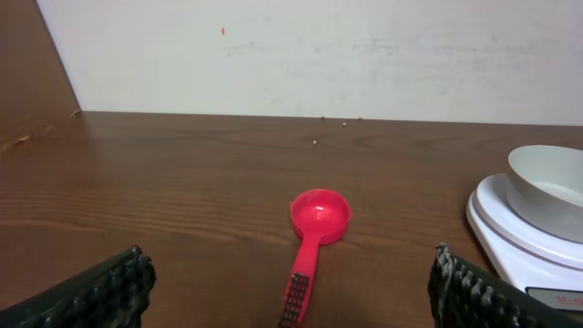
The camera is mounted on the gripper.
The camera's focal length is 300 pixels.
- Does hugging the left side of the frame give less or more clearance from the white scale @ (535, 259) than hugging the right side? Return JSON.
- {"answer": "more"}
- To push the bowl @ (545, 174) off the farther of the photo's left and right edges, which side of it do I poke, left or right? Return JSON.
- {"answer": "right"}
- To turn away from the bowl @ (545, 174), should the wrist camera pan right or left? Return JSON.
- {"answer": "left"}
